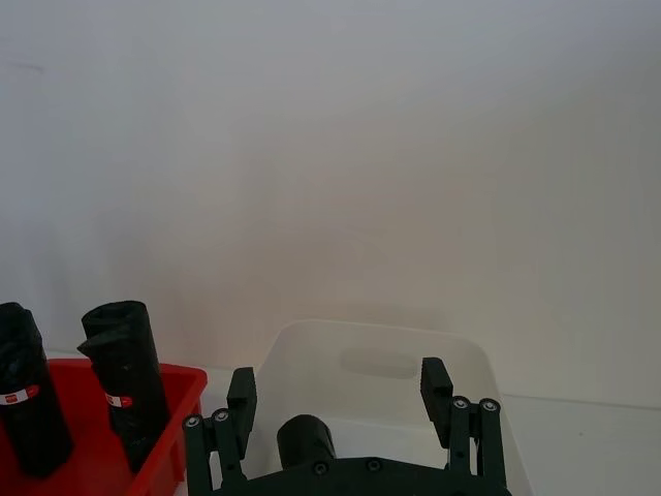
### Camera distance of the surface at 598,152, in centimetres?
37.4

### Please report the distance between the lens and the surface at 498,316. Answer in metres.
0.445

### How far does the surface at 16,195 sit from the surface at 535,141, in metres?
0.566

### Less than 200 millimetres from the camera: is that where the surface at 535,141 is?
No

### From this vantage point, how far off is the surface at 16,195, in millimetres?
468

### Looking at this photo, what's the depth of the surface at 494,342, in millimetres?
457

